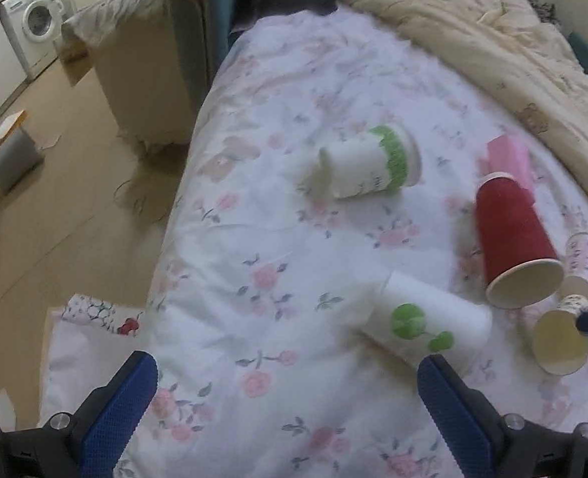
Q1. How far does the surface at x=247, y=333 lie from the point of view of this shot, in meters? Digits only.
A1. 0.221

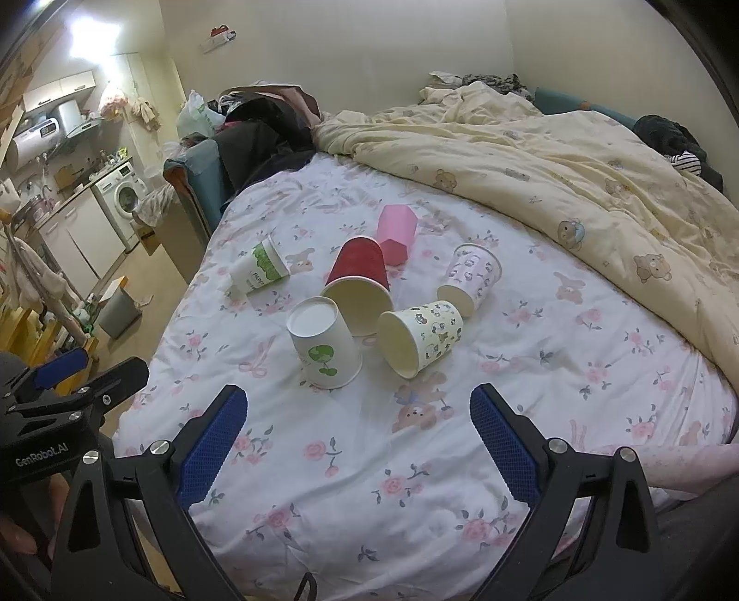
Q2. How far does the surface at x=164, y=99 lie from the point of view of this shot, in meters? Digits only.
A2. 2.043

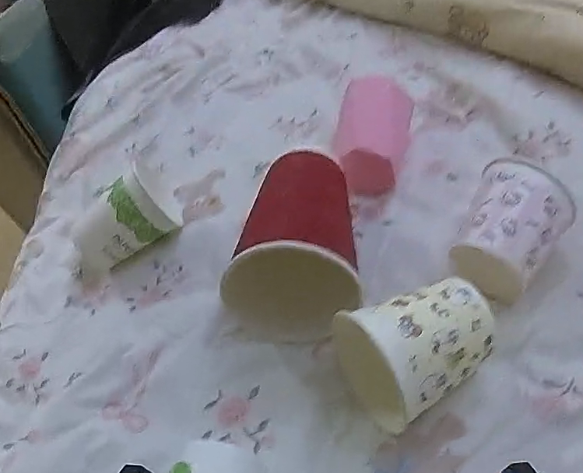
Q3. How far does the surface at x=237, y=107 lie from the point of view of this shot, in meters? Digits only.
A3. 0.540

